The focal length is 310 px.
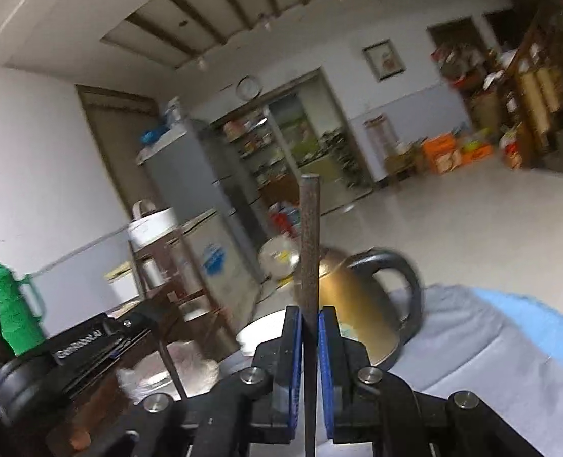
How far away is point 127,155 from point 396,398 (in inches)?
126.01

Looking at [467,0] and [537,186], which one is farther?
[467,0]

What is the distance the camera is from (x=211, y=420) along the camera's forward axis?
2.70 inches

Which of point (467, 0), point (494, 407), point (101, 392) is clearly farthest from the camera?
point (467, 0)

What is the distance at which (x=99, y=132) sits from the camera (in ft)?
7.934

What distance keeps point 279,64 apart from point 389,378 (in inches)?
188.50

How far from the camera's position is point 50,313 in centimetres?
134.8

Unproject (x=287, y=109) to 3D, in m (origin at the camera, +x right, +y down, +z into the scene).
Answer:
(0.074, -1.869, 4.640)

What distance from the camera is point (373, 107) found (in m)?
4.169

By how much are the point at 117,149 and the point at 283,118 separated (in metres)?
2.798

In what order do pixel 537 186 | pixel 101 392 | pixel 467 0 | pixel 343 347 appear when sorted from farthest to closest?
1. pixel 467 0
2. pixel 537 186
3. pixel 101 392
4. pixel 343 347

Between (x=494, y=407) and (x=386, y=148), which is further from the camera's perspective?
(x=386, y=148)

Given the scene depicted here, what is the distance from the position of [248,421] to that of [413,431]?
0.143 feet

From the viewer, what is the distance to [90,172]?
2167 millimetres

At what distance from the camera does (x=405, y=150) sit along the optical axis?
4.056 metres

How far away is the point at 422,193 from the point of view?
10.736 feet

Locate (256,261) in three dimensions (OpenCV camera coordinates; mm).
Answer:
(-243, 316, 2961)

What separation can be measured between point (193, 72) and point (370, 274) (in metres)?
4.342

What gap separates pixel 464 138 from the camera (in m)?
3.594

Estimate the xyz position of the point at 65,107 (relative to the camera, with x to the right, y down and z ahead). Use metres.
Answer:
(-1.857, -1.022, 2.026)

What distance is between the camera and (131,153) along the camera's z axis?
9.314 feet

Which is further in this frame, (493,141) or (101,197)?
(493,141)

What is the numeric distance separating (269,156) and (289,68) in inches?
54.89
